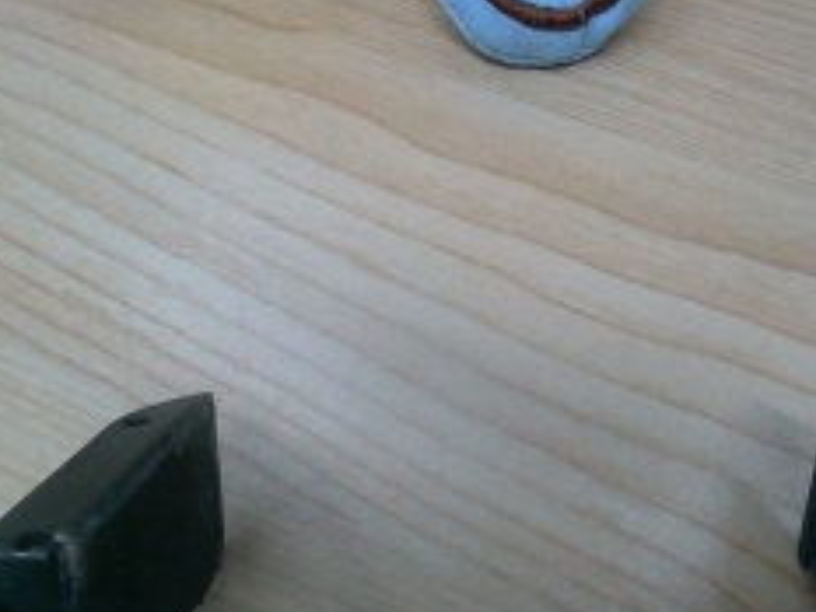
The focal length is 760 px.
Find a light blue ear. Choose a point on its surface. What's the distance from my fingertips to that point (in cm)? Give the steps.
Where the fingertips would meet: at (496, 452), depth ≈ 11.2 cm
Light blue ear: at (537, 29), depth ≈ 14.1 cm
Forward = object depth − fingertip depth = 14.1 − 11.2 = 2.9 cm
Right of the fingertips ≈ 1.0 cm
Down from the fingertips ≈ -7.7 cm
Distance = √(forward² + right² + down²) = √(2.9² + 1.0² + (-7.7)²) = 8.3 cm
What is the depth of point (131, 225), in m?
0.130
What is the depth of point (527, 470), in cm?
10.8
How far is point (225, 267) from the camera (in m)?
0.125
